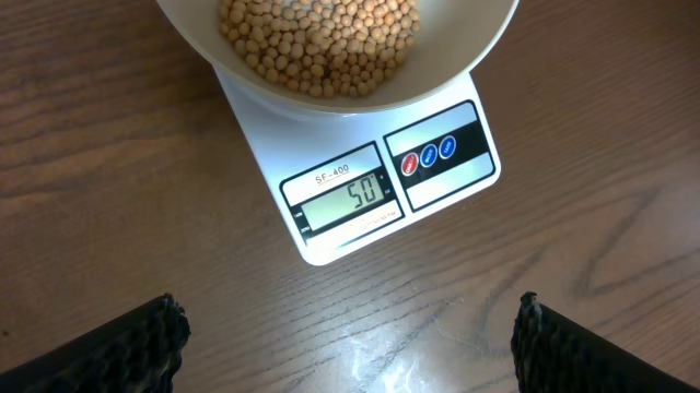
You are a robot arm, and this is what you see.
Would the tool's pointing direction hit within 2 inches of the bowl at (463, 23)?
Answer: no
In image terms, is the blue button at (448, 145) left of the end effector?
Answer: no
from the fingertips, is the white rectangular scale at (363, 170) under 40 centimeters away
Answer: yes
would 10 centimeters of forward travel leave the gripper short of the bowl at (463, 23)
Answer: yes
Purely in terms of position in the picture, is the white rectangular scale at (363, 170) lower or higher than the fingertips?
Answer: higher
